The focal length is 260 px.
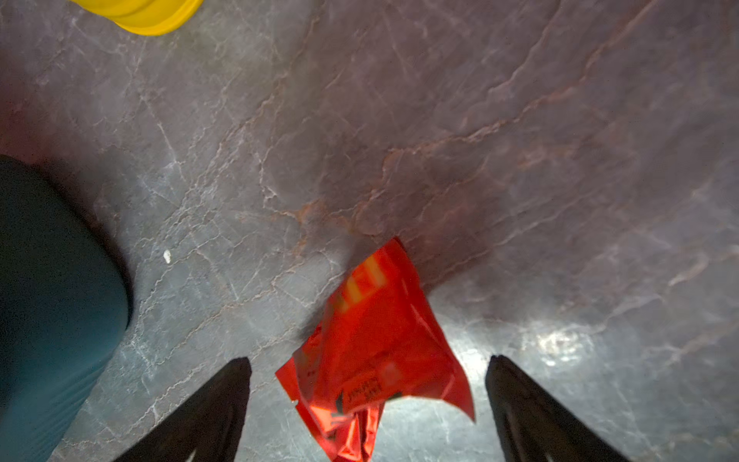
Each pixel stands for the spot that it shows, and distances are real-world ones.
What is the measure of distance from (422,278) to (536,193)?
0.178ft

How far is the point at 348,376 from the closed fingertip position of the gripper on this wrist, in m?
0.012

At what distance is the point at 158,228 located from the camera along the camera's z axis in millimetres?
152

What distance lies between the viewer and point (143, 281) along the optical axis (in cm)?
16.1

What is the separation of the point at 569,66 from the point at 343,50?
0.278 feet

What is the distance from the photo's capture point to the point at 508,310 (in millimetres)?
108

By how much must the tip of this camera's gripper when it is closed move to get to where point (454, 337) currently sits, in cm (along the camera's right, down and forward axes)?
(4.0, -0.5, 2.1)

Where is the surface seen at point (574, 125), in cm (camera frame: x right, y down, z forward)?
(7.5, -3.4, 9.3)

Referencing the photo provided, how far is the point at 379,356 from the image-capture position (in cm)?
8.5

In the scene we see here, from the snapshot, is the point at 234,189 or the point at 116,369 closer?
the point at 234,189

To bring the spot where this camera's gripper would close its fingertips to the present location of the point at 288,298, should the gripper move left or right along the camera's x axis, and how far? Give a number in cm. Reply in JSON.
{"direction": "left", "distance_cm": 4.1}

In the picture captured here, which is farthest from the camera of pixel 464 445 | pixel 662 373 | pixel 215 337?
pixel 215 337

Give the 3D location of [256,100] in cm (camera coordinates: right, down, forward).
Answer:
(-5.2, -5.6, 12.4)

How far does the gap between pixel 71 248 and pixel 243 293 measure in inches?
3.88

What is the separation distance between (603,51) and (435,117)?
0.187 feet

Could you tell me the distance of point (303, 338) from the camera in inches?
5.38

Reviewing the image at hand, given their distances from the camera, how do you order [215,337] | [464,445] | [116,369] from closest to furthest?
[464,445] < [215,337] < [116,369]

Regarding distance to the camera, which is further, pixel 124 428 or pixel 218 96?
pixel 124 428

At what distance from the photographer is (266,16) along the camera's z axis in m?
0.116

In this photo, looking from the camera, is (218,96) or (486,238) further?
(218,96)

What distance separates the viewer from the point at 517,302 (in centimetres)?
10.7

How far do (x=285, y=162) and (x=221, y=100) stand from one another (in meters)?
0.045

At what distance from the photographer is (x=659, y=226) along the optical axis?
0.091 m

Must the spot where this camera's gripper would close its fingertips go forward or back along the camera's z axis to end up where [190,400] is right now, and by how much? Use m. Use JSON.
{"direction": "back", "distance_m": 0.023}

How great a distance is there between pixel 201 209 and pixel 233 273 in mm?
37

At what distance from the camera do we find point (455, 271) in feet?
0.365

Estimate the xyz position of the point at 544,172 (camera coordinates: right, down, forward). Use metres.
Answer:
(0.068, -0.019, 0.098)
